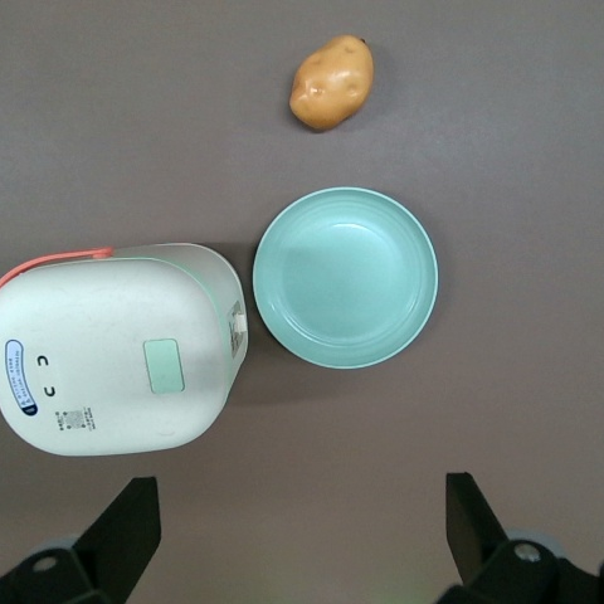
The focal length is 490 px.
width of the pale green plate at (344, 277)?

roughly 20.3 cm

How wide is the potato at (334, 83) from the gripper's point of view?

roughly 9.3 cm

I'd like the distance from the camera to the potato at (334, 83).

roughly 45.1 cm

